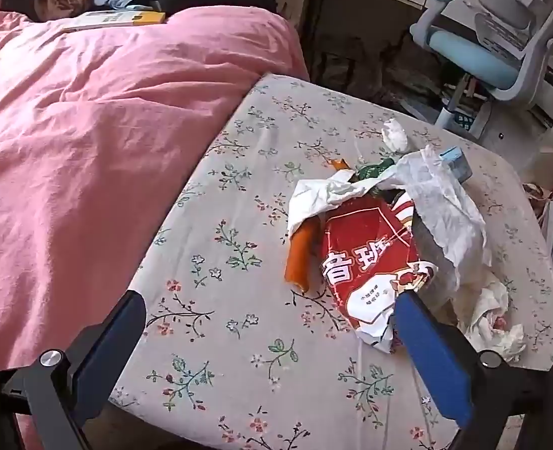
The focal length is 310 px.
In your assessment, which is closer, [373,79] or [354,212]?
[354,212]

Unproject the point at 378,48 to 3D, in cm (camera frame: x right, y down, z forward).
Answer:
(53.1, -89.6, 134.3)

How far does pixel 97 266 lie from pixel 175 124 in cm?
17.7

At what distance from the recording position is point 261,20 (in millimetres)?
546

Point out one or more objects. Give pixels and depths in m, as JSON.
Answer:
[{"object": "pink duvet", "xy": [59, 141], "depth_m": 0.225}, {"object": "blue carton", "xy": [455, 160], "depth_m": 0.313}, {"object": "red snack bag", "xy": [365, 266], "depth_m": 0.227}, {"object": "crumpled tissue", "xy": [396, 133], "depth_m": 0.395}, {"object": "orange wrapper", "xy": [299, 251], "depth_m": 0.244}, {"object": "white plastic bag", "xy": [445, 201], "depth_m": 0.253}]

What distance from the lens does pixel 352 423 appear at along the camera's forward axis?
0.575 ft

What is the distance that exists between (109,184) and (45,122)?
0.116 meters

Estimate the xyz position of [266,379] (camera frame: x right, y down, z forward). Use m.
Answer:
(-0.006, 0.103, 0.188)

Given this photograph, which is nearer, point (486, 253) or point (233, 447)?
point (233, 447)

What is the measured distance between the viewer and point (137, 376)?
0.169 meters

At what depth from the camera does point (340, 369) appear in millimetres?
201

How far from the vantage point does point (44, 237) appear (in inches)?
7.44

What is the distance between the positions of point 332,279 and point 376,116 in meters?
0.315

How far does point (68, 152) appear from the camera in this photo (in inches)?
8.78

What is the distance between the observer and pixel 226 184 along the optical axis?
0.294 metres

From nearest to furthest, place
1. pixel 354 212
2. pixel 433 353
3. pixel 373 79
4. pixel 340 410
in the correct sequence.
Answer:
pixel 433 353, pixel 340 410, pixel 354 212, pixel 373 79

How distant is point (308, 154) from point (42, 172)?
0.281 meters

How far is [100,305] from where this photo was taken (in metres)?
0.195
